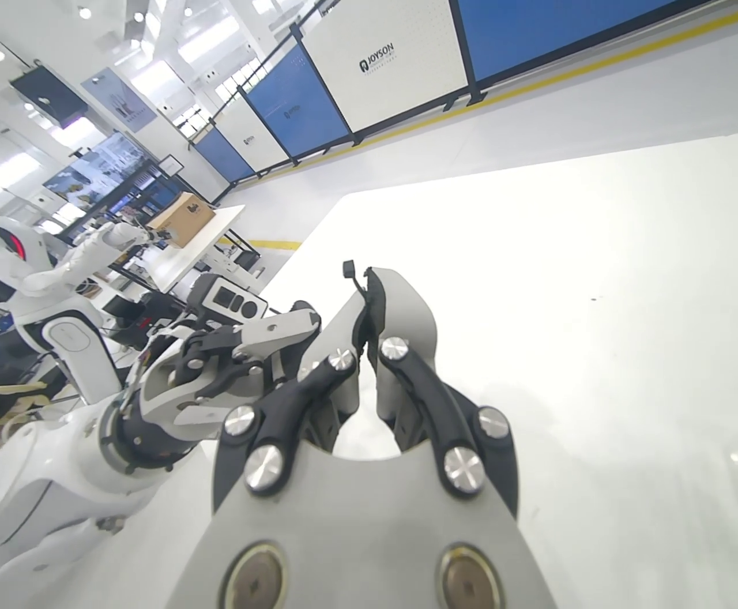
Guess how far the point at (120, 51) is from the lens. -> Approx. 12.4 ft.
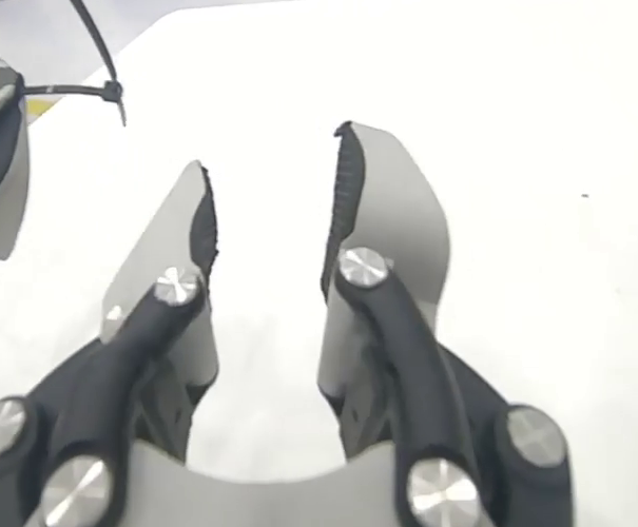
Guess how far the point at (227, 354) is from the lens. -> Approx. 0.9 ft.
